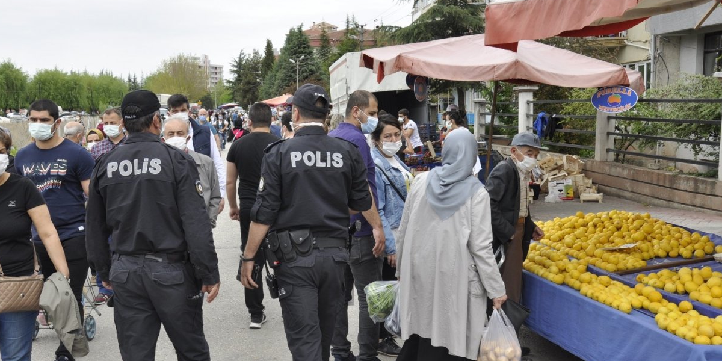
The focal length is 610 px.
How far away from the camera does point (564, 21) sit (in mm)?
3762

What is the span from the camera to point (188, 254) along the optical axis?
346cm

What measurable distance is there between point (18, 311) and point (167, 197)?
1242 mm

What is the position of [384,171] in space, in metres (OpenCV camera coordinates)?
(0.18, -0.07, 4.87)

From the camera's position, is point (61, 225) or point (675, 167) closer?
point (61, 225)

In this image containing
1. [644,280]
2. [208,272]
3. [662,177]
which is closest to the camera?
[208,272]

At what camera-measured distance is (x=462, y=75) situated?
741cm

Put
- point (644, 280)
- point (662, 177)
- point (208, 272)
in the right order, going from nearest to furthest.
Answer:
point (208, 272) → point (644, 280) → point (662, 177)

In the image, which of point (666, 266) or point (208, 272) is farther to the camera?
point (666, 266)

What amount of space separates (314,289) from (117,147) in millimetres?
1389

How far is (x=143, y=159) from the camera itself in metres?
3.32

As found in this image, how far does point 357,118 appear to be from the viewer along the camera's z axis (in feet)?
15.8

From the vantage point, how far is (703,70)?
56.7ft

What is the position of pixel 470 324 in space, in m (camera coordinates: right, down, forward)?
(0.69, 0.91, 3.88)

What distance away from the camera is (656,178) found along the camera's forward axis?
10536 mm

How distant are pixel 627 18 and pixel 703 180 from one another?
522 centimetres

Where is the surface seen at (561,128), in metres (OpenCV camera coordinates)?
(4.74, -1.23, 14.56)

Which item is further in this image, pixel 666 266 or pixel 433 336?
pixel 666 266

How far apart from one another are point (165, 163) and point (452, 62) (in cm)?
509

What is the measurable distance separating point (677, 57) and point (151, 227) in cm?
1867

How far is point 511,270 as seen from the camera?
477cm

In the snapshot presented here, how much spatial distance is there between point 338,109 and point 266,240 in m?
15.0

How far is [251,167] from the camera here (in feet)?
18.6
